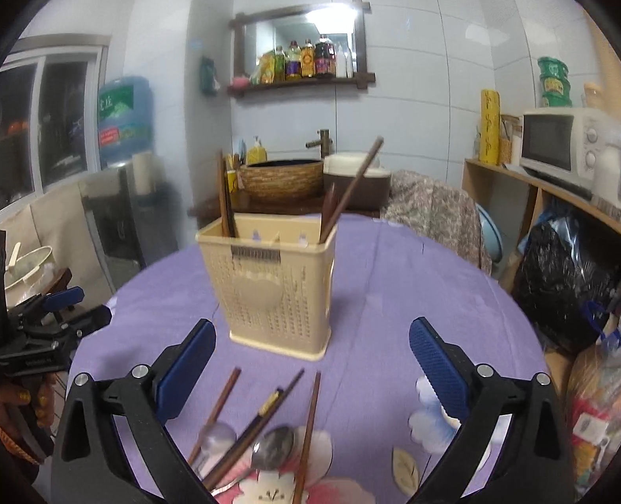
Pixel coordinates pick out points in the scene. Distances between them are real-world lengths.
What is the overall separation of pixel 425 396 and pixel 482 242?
775 millimetres

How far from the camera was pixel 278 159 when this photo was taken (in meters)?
1.230

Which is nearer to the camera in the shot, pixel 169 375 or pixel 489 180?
pixel 169 375

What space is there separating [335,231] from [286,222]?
6.5 cm

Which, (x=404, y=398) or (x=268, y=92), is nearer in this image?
(x=404, y=398)

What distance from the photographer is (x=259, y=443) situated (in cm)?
17.2

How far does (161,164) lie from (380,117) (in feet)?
3.538

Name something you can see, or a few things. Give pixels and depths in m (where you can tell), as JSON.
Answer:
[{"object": "rice cooker", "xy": [354, 174]}, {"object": "metal spoon", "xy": [272, 449], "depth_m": 0.157}, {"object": "cream plastic utensil caddy", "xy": [280, 289], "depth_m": 0.232}]

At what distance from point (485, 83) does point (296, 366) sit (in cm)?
148.6

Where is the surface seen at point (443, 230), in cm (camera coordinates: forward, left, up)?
(75.6, -46.5, 7.4)

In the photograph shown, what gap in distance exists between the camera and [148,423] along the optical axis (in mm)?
40

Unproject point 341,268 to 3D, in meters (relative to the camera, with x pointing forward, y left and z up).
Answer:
(0.456, -0.058, -0.030)

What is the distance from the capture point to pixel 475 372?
6.0cm

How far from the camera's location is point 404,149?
108.0 cm

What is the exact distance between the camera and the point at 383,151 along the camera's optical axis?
3.638 ft

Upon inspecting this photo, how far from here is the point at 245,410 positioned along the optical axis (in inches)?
8.28

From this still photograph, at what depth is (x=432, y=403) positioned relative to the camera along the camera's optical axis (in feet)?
0.656

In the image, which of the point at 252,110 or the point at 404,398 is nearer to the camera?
the point at 404,398
